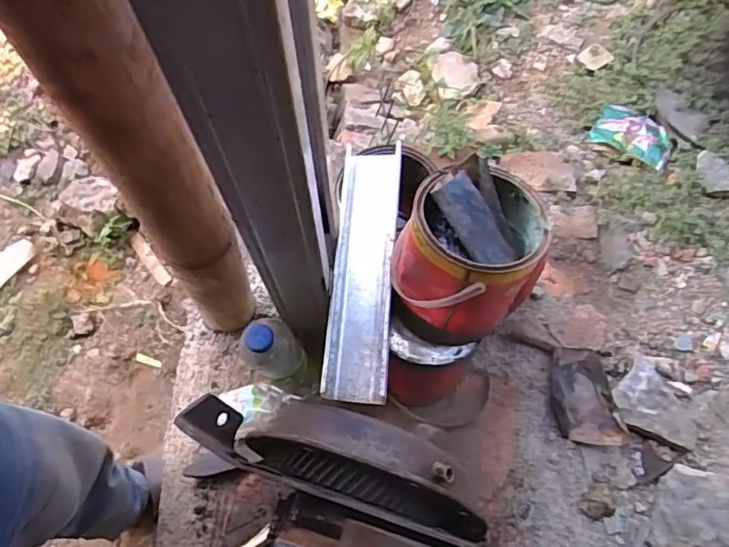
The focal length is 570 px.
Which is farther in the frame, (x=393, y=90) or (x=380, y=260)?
(x=393, y=90)

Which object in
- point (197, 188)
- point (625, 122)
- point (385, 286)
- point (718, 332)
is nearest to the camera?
point (197, 188)

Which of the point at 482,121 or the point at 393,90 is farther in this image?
the point at 393,90

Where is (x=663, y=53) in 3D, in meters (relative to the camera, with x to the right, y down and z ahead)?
(0.611, -0.449, 1.170)

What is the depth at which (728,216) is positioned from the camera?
102.1 centimetres

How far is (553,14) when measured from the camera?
128.1 centimetres

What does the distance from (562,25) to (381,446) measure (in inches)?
44.79

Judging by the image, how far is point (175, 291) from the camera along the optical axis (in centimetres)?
129.5

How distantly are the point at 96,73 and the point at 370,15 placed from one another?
1180 millimetres

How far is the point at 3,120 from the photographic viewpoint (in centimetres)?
156.0

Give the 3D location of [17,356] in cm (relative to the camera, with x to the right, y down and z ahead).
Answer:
(-80.5, 19.2, 133.1)

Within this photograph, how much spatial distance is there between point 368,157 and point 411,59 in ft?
2.02

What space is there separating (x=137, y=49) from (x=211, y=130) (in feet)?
0.21

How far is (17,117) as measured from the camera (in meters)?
1.55

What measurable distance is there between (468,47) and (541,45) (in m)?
0.16

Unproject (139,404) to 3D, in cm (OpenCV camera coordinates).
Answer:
(-49.7, 29.0, 126.7)

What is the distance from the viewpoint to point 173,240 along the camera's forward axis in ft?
1.89

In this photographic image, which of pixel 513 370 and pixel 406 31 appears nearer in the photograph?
pixel 513 370

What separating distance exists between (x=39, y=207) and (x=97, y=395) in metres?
0.53

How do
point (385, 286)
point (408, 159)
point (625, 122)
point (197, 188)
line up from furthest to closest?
point (625, 122)
point (408, 159)
point (385, 286)
point (197, 188)

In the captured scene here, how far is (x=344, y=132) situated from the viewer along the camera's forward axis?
3.879ft

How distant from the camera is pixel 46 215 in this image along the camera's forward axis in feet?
4.79

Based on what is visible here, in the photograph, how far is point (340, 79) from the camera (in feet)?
4.59
